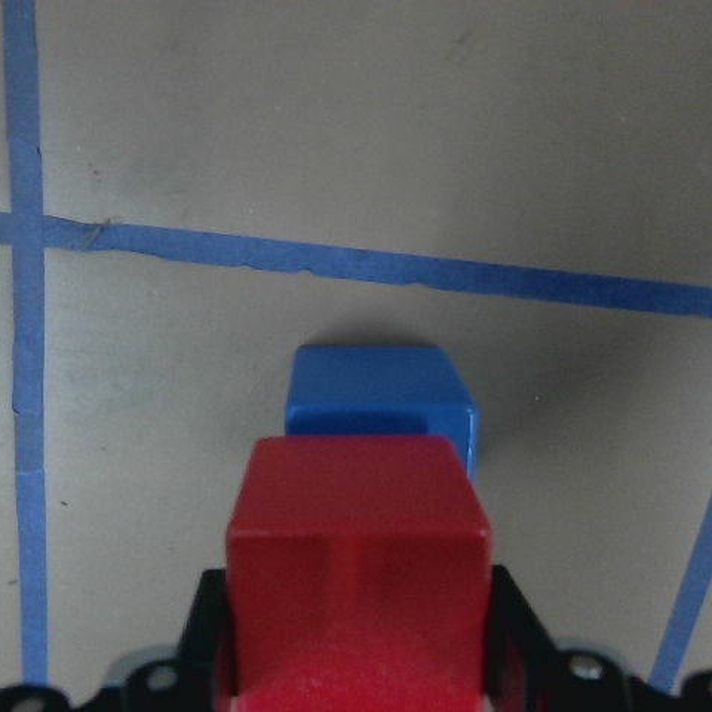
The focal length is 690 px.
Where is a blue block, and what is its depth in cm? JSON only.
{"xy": [377, 393], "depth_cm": 18.3}
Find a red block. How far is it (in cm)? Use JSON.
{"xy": [358, 549], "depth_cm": 12.5}
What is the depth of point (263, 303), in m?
0.216
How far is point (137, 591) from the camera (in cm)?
25.2
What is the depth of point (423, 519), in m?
0.127
